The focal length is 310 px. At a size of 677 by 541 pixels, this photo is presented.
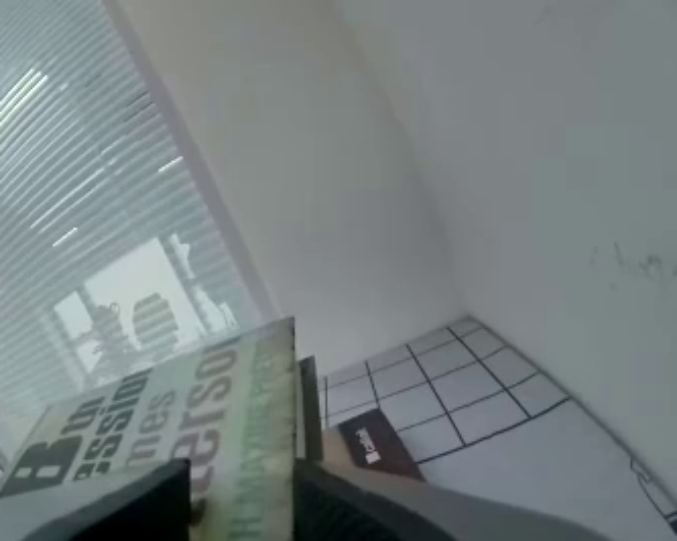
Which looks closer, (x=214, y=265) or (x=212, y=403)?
(x=212, y=403)

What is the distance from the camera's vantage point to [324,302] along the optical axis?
1.500ft

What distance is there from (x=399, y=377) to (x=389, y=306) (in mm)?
109

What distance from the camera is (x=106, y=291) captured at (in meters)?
0.447

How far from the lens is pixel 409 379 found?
15.25 inches

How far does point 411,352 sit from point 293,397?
0.361 metres

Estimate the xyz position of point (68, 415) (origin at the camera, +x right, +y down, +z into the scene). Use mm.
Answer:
(-155, 85, 121)

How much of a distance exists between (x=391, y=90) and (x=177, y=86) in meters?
0.300

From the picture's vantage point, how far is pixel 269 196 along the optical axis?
1.403ft

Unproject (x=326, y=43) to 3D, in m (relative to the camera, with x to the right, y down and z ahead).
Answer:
(0.001, -0.319, 0.402)

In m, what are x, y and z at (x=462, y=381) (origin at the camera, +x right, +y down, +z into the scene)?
(0.146, 0.121, 0.346)

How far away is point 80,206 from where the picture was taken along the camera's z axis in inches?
16.35

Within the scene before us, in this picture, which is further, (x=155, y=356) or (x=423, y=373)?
(x=155, y=356)

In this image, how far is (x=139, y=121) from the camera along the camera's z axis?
40.7cm

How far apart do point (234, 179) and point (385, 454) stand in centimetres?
38.7

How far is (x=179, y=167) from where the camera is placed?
0.429 m

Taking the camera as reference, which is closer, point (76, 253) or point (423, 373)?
point (423, 373)

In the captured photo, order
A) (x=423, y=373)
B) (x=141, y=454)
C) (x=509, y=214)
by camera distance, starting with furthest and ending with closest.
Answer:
(x=423, y=373), (x=509, y=214), (x=141, y=454)

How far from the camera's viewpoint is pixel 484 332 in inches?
16.41

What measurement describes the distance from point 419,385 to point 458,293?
168mm

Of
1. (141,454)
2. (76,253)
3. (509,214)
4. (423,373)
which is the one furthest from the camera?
(76,253)

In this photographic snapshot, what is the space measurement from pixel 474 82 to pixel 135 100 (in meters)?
0.470

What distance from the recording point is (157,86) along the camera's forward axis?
0.388 meters
